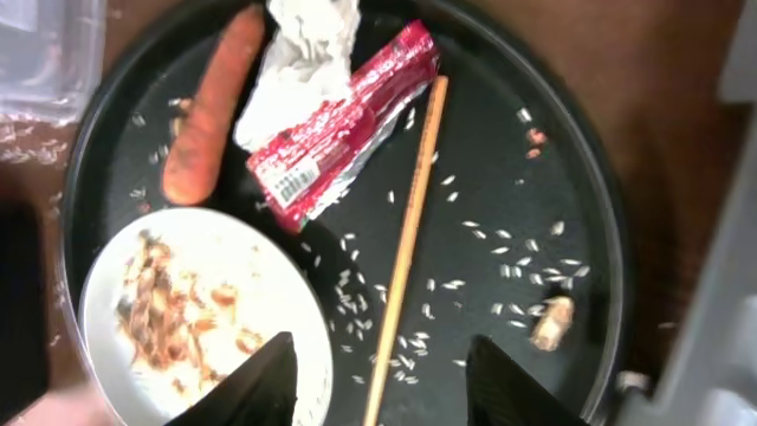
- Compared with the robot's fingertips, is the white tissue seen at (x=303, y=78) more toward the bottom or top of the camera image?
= top
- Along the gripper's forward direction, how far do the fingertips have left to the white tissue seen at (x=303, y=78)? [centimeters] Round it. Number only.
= 14
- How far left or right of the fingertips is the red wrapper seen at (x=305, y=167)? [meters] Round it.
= left: 0.04
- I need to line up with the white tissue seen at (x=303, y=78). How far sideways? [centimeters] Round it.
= left: 4
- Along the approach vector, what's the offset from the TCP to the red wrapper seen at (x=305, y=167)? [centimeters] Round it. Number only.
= 15
